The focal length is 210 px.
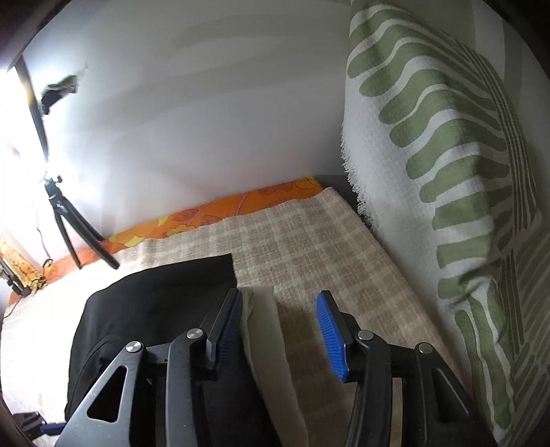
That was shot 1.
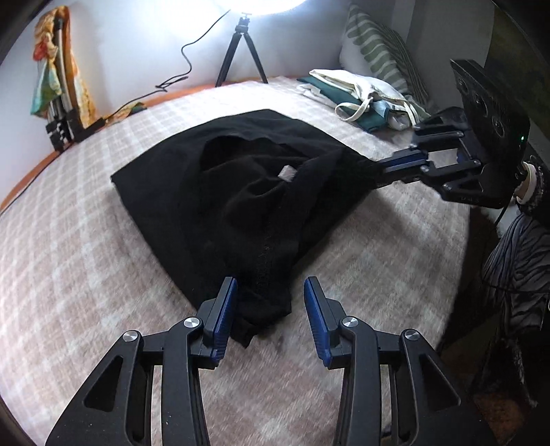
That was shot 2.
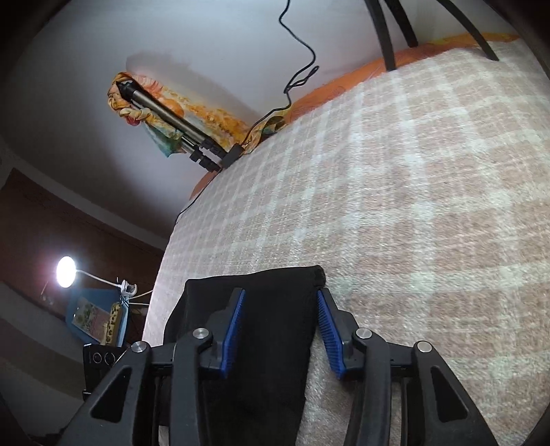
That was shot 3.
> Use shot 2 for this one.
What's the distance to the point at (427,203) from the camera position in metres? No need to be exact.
Approximately 0.22 m
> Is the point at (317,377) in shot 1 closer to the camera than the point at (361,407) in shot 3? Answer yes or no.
No
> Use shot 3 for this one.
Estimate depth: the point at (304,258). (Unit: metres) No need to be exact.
Approximately 0.15 m
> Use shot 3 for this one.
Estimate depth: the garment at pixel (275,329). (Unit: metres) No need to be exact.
Approximately 0.12 m
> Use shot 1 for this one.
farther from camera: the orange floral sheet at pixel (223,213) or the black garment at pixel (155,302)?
The orange floral sheet
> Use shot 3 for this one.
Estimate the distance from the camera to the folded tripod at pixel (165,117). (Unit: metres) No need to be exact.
Approximately 0.32 m
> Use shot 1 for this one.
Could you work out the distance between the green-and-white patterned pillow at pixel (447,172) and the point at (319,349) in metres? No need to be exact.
Approximately 0.25 m
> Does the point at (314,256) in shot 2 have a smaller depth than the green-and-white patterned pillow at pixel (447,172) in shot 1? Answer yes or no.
Yes
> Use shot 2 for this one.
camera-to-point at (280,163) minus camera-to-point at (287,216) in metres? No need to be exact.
Approximately 0.03 m
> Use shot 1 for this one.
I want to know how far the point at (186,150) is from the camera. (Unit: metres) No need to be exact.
Approximately 0.30 m
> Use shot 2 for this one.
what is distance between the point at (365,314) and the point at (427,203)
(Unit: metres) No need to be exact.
Approximately 0.19 m
